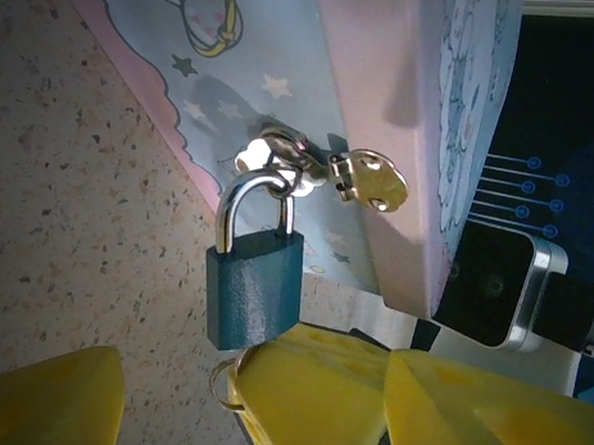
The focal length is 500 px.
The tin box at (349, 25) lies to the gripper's right.
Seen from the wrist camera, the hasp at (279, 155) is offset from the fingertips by 5 mm right.
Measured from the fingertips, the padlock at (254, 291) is 24 mm away.
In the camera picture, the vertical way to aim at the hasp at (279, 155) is up.
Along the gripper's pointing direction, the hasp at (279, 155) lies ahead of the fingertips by 36 mm.
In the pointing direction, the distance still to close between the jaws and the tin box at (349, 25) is 11 mm.
